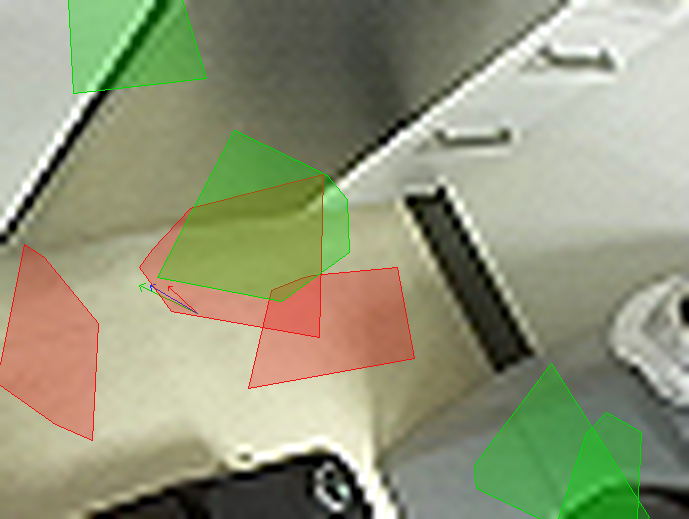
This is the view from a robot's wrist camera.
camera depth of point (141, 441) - 1.08 m
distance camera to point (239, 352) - 1.28 m
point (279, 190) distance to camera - 1.23 m
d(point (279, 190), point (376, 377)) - 0.48 m
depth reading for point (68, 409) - 1.02 m
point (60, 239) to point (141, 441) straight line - 0.33 m
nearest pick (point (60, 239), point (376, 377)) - Point (60, 239)
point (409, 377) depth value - 1.56 m
